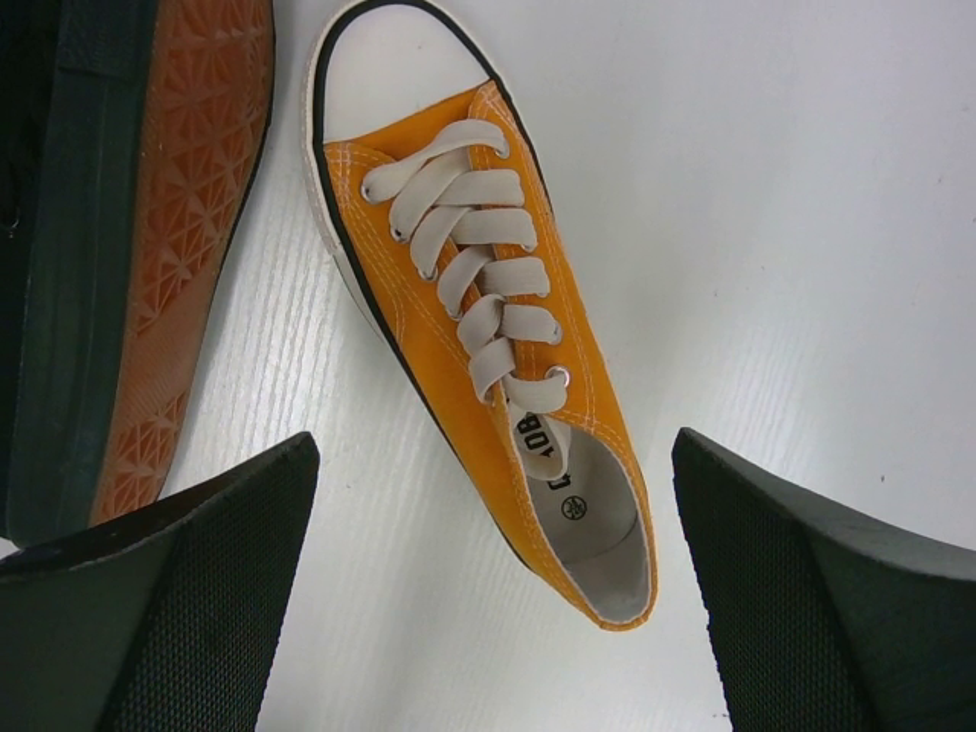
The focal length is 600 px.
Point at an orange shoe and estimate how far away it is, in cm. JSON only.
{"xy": [432, 199], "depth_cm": 20.4}
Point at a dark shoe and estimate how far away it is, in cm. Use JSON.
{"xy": [138, 107], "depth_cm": 15.0}
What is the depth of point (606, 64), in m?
0.25
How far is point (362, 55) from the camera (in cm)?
20.0
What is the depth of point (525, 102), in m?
0.25
